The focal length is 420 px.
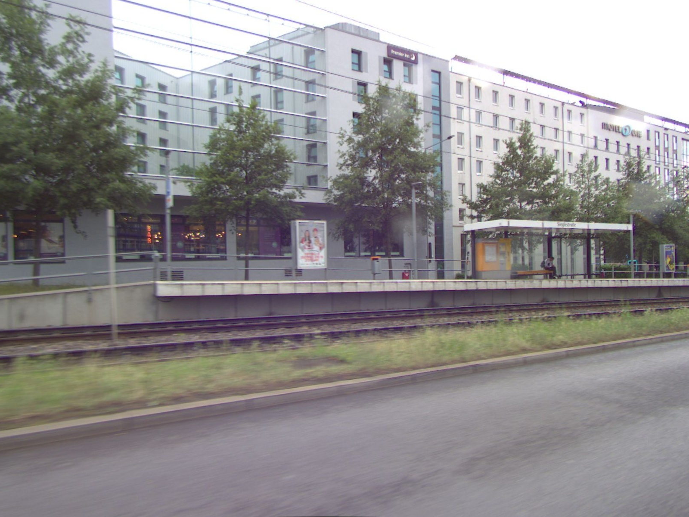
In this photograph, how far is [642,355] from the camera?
7648 millimetres

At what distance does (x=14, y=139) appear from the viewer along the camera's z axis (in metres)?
19.1

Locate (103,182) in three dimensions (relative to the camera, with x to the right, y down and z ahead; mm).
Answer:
(-12367, -3748, 21302)

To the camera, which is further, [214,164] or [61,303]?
[214,164]

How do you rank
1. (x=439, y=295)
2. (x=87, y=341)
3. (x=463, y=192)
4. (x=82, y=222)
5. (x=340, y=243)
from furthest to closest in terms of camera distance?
1. (x=463, y=192)
2. (x=340, y=243)
3. (x=82, y=222)
4. (x=439, y=295)
5. (x=87, y=341)

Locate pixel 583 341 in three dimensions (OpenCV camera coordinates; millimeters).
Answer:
(4351, 1452, 7895)

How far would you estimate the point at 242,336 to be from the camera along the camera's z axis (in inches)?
346

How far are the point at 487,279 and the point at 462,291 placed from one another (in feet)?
3.80

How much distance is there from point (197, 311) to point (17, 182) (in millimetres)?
12906

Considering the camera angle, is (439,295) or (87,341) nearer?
(87,341)

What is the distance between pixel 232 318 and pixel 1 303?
19.1 ft

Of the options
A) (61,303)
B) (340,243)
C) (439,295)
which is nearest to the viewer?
(61,303)

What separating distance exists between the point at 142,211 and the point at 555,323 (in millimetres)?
30663

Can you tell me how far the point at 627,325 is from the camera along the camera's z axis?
31.1 feet

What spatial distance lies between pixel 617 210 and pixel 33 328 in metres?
48.2

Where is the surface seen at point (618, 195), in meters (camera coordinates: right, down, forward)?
(27.36, -6.05, 43.54)

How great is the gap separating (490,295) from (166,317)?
14.1 m

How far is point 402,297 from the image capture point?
17241mm

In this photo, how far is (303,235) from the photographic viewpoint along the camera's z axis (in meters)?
16.9

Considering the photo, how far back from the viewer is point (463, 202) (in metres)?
47.3

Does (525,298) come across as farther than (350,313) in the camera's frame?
Yes

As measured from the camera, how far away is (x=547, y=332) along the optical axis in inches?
319

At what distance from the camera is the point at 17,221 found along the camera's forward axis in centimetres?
2801
